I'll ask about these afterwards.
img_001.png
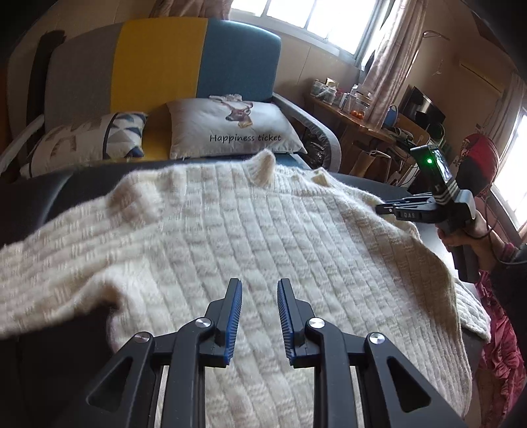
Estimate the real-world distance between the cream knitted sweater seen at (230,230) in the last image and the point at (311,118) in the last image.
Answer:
690 mm
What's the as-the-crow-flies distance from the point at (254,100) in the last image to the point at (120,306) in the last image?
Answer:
965 mm
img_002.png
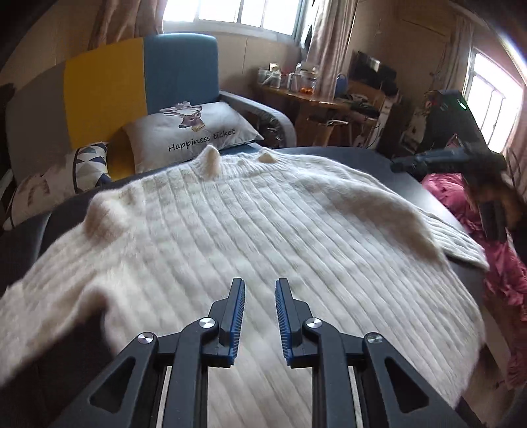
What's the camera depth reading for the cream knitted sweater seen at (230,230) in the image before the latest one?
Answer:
203 mm
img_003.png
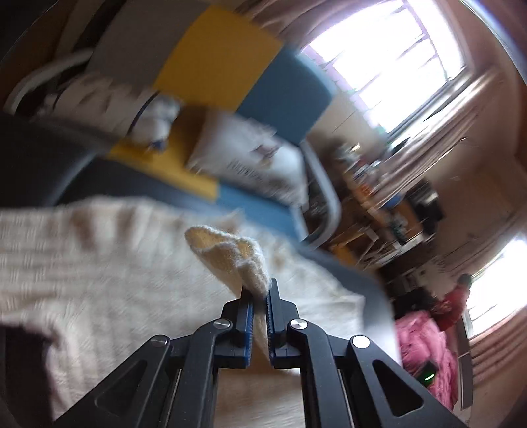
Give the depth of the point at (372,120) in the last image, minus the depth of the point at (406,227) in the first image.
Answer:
917 mm
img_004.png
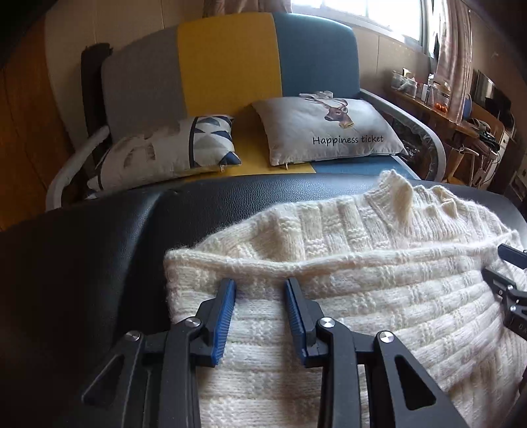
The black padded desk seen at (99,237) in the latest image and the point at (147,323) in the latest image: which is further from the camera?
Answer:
the black padded desk seen at (99,237) in the latest image
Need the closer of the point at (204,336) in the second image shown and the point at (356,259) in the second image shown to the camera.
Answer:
the point at (204,336) in the second image shown
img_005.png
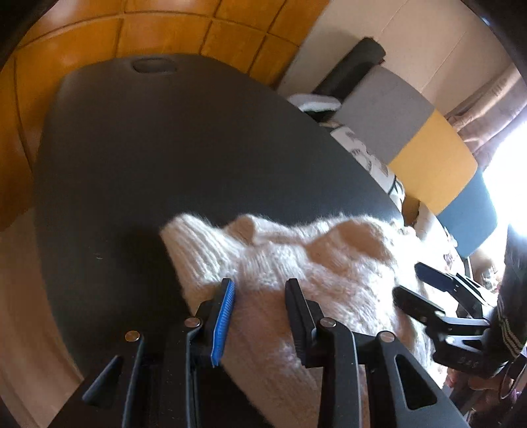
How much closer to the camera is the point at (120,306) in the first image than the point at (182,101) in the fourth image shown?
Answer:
510 mm
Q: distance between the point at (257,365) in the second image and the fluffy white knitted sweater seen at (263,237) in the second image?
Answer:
133 mm
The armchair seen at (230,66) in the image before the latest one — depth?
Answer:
567 mm
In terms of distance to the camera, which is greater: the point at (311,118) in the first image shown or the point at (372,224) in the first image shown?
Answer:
the point at (311,118) in the first image shown
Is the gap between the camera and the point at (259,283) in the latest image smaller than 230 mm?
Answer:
yes
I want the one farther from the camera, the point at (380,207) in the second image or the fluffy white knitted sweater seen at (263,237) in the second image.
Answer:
the point at (380,207) in the second image
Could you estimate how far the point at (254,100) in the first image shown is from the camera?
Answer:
813 mm
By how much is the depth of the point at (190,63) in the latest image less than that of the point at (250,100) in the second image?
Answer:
341 mm
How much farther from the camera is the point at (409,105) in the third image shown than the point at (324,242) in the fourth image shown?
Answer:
946 mm
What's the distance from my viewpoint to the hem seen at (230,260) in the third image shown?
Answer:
117 mm
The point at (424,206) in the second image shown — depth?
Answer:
357 mm
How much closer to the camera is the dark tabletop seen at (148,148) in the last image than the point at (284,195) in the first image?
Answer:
62 mm
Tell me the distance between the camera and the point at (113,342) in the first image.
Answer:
99 mm
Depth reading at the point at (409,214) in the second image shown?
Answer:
242 mm
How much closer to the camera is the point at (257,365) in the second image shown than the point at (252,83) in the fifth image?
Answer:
342 mm
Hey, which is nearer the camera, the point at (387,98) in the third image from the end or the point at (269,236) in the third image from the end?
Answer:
the point at (269,236) in the third image from the end
